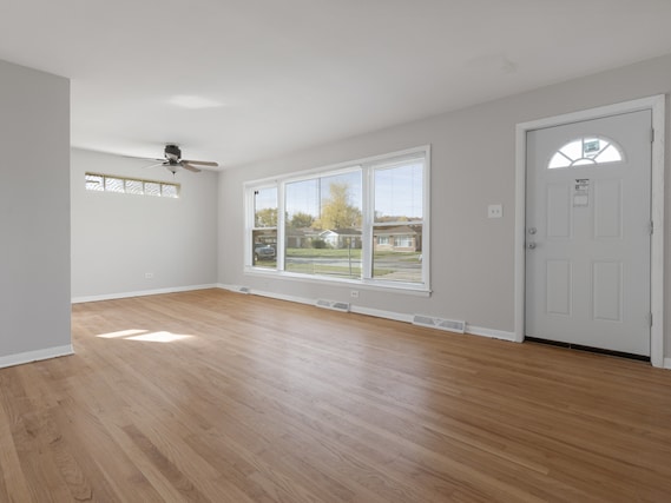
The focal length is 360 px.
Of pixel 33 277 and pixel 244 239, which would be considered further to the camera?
pixel 244 239

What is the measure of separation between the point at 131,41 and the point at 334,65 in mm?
1601

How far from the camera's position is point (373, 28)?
2.58 metres

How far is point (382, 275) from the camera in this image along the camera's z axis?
511cm

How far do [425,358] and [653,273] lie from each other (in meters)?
2.03

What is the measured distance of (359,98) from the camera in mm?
3834

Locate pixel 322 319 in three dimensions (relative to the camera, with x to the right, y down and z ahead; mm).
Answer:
(-176, 919, 4818)

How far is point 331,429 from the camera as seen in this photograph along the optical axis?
2.02 metres

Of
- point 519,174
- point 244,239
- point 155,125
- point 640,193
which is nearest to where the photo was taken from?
point 640,193

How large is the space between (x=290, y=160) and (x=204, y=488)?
5.39 metres

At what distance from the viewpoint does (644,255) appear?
315cm

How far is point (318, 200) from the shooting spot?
600 centimetres

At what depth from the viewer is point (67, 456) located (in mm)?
1739

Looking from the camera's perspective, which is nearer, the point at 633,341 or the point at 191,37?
the point at 191,37

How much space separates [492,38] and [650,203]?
6.45 ft

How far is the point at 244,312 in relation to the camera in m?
5.26

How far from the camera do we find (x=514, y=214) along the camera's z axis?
12.4ft

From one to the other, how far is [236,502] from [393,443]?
0.83 metres

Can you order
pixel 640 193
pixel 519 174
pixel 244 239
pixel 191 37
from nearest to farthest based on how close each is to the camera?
pixel 191 37 < pixel 640 193 < pixel 519 174 < pixel 244 239

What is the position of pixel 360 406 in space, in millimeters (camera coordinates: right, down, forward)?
(157, 994, 2294)

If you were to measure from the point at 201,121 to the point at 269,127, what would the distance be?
0.87 meters

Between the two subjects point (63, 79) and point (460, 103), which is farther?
point (460, 103)

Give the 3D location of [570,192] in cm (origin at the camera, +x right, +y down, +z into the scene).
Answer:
(229, -57, 353)
